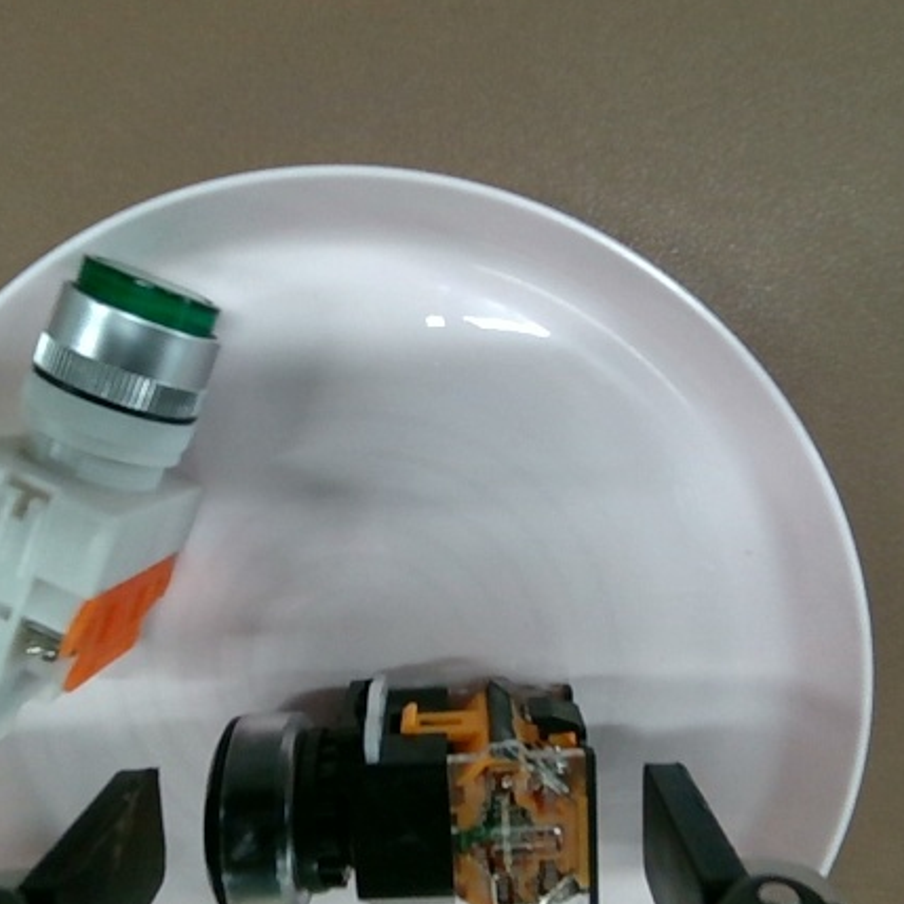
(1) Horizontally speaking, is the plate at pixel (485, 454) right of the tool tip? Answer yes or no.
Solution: Yes
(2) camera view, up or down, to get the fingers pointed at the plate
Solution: Up
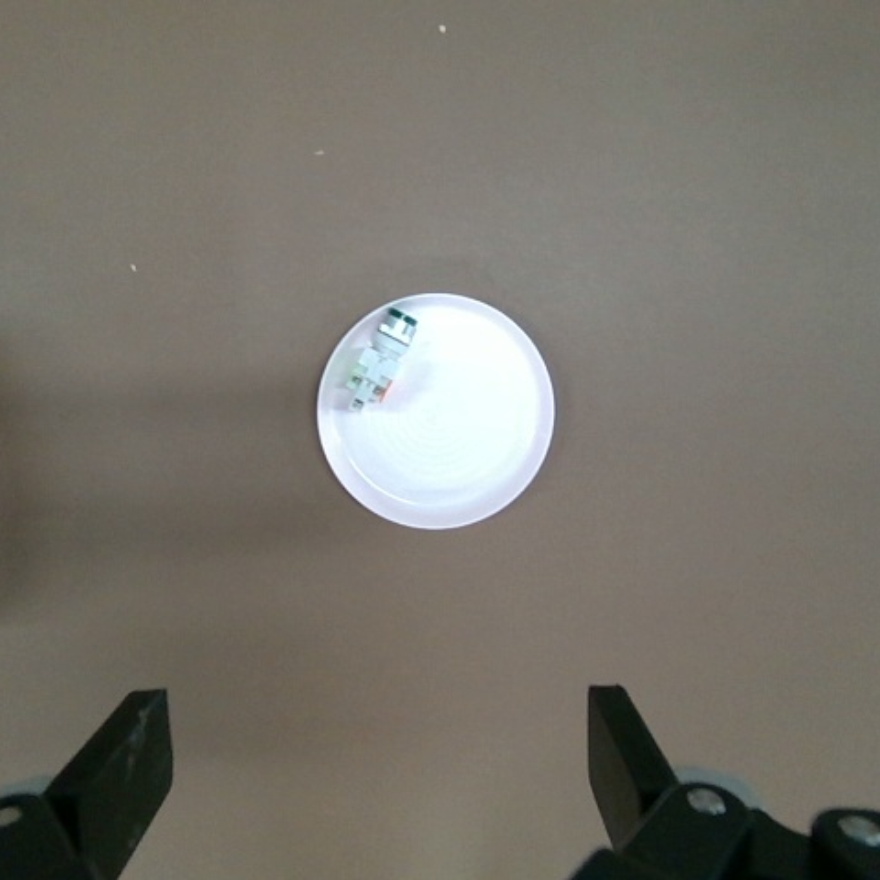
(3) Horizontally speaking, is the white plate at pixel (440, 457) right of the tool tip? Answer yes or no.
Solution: Yes
